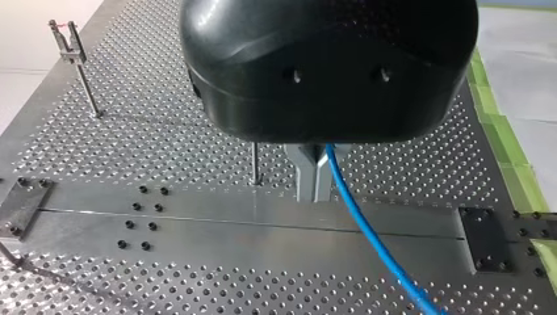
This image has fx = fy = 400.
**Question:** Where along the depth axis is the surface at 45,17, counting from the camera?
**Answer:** 159.4 cm

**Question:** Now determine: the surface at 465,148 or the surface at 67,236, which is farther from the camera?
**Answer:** the surface at 465,148

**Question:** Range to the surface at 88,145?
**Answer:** 63.0 cm

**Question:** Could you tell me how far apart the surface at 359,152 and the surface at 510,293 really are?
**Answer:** 28.0 cm

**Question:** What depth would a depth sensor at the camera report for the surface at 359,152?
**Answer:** 63.8 cm

